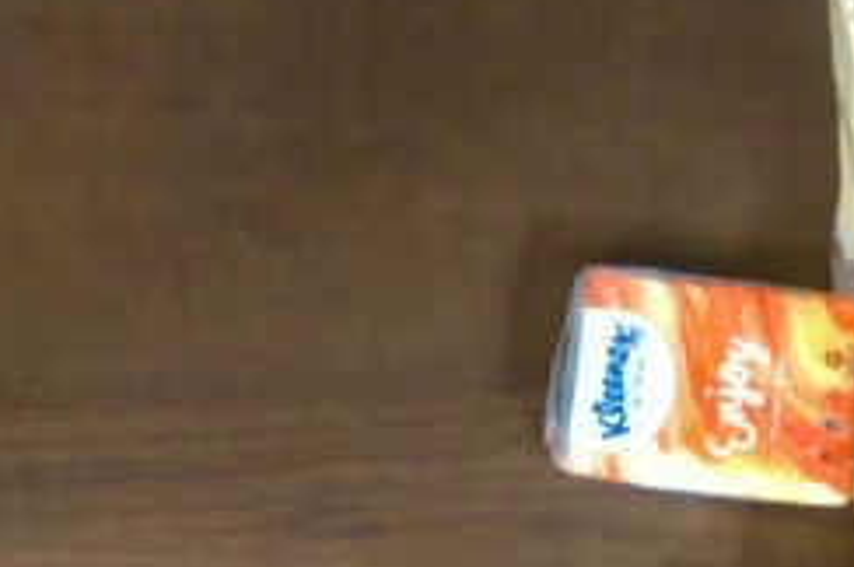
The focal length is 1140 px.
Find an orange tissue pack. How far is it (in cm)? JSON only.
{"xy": [705, 365], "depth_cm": 29.0}
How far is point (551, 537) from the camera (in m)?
0.315
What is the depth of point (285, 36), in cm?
31.9
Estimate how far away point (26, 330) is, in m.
0.318
